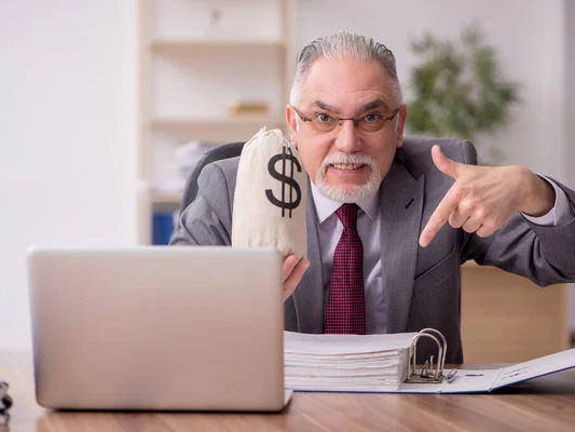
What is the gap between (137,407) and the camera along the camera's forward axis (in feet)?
3.76

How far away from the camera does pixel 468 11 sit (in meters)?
4.80

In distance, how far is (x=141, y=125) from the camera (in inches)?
170

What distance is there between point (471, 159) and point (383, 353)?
2.80ft

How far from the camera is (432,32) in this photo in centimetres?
477

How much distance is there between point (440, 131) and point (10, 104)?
93.0 inches

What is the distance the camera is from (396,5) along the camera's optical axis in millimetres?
4768

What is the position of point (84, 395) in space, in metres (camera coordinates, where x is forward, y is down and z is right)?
(1.15, 0.25, -0.28)

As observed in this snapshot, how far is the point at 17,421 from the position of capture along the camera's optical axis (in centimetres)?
113

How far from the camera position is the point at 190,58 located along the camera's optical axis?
4.54 meters

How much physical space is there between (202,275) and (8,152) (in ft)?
12.5

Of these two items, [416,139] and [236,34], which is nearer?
[416,139]

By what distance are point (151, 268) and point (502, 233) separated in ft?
3.68

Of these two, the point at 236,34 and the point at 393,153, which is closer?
the point at 393,153

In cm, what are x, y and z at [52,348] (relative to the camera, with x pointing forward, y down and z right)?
(113, 18, -32)

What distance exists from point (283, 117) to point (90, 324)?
3455 millimetres

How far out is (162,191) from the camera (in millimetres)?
4252

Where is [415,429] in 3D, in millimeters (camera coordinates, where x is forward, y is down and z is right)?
(1062, 272, 164)

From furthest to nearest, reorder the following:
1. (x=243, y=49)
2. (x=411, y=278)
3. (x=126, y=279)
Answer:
(x=243, y=49), (x=411, y=278), (x=126, y=279)

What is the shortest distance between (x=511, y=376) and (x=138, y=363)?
1.97 ft

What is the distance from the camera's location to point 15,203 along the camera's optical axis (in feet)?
15.1

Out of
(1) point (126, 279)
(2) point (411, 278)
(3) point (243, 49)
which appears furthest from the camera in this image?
(3) point (243, 49)

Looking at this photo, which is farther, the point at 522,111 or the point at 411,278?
the point at 522,111
